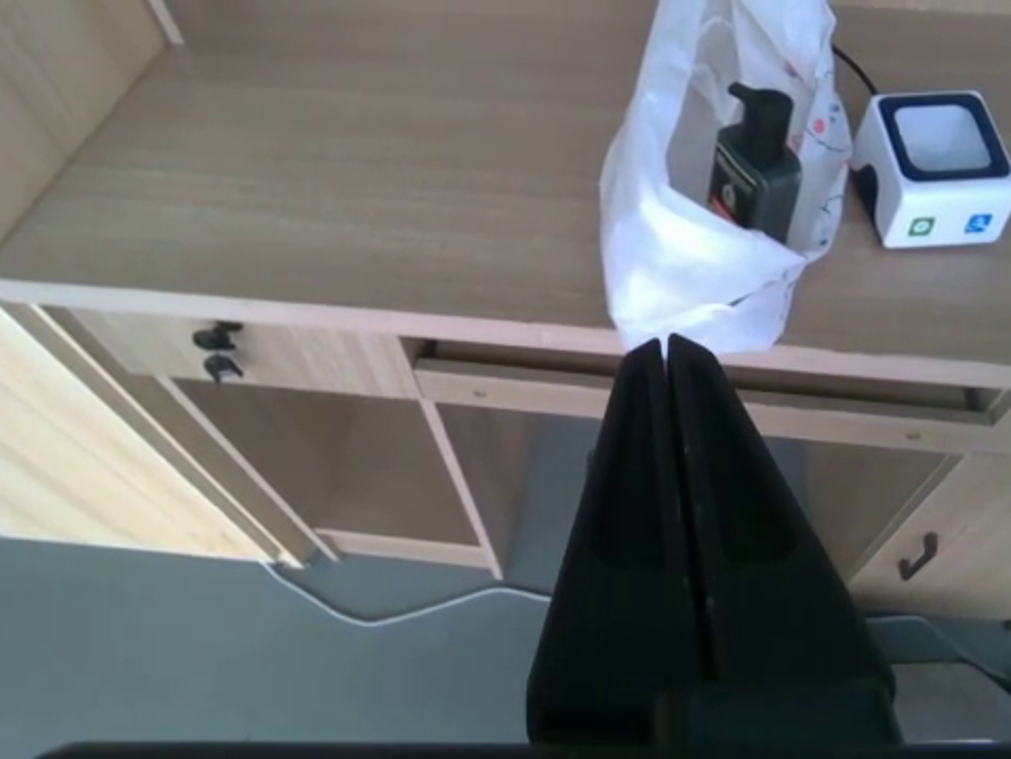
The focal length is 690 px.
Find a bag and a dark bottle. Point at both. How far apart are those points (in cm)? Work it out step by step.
Bag: pixel (702, 275), depth ≈ 42.5 cm
Dark bottle: pixel (757, 169), depth ≈ 45.0 cm
Gap in the image plane ≈ 8.3 cm
Depth gap = 45.0 − 42.5 = 2.5 cm
Distance = √(gap in the image plane² + depth gap²) = √(8.3² + 2.5²) = 8.7 cm
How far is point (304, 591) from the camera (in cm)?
112.0
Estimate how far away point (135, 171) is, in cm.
58.9
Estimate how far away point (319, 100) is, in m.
0.650
